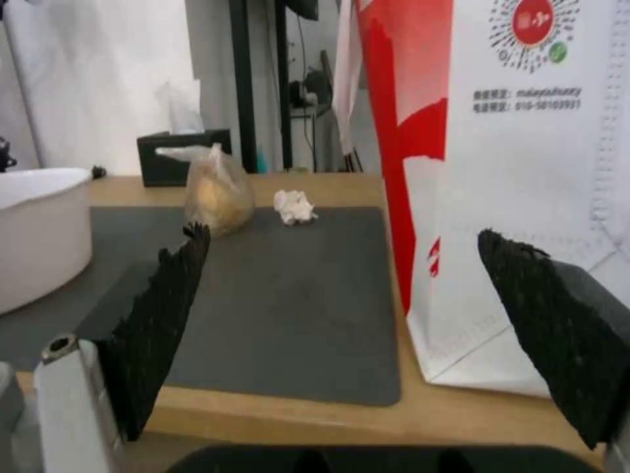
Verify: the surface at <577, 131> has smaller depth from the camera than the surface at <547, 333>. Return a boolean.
false
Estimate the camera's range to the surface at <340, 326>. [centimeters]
Around 31 cm.
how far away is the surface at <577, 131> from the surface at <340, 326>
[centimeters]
Estimated: 22 cm.
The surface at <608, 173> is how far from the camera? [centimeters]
Looks like 18 cm.
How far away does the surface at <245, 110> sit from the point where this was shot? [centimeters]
It's 99 cm away.
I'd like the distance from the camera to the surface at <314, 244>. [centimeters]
Maybe 48 cm.
